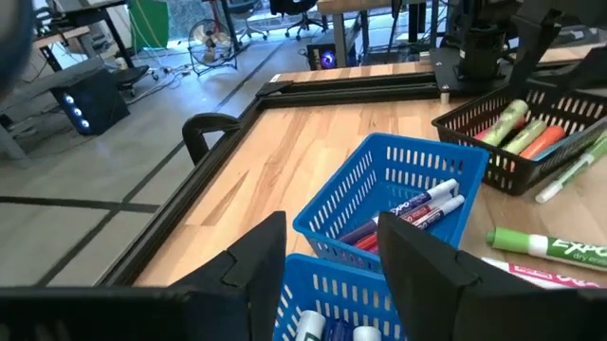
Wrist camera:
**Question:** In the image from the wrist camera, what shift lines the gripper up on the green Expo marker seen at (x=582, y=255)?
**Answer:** Right by 19.2 cm, down by 7.7 cm.

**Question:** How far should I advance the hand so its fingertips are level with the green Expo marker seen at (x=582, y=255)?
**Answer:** Approx. 9.2 cm.

